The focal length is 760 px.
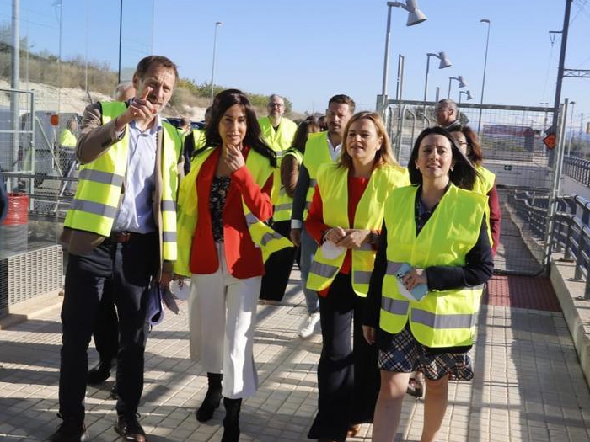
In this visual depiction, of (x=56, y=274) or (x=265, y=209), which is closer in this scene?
(x=265, y=209)

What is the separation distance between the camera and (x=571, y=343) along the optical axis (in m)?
6.92

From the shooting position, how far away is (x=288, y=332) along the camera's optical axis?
266 inches

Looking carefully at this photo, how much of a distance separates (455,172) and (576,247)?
19.6 feet

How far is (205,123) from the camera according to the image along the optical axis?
447cm

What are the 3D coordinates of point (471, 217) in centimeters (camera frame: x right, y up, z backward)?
(80, 1, -349)

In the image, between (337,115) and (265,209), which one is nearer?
(265,209)

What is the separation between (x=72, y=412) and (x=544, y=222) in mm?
8240

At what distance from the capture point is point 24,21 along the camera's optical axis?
7942 millimetres

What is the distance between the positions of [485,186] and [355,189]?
1.49 meters

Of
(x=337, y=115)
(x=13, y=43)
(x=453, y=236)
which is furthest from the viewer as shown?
(x=13, y=43)

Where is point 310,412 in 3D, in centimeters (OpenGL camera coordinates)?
(10, -123, -483)

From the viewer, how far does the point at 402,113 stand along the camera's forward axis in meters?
10.9

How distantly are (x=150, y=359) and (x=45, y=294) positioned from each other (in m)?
1.85

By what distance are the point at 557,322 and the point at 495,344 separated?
1.30 metres

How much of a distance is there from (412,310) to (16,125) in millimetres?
6605

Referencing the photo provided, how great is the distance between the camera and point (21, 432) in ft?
13.6

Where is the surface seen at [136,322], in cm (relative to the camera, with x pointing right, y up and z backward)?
(-87, -56, -408)

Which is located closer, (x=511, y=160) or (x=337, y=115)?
(x=337, y=115)

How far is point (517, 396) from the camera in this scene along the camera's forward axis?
537 cm

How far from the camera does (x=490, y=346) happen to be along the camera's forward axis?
21.9ft

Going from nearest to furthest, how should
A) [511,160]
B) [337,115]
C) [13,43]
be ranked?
[337,115], [13,43], [511,160]

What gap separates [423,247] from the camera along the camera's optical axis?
351 cm
